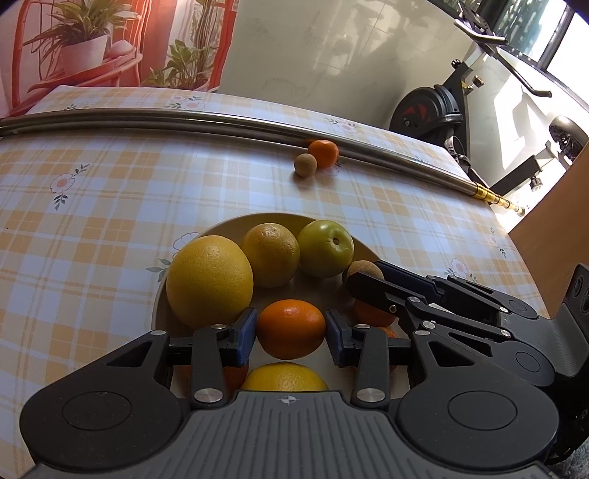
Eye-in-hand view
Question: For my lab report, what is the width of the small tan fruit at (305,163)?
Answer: Approximately 0.026m.

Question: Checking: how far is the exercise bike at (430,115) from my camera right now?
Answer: Approximately 1.046m.

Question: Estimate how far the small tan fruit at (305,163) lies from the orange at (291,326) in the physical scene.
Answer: Best guess: 0.225m.

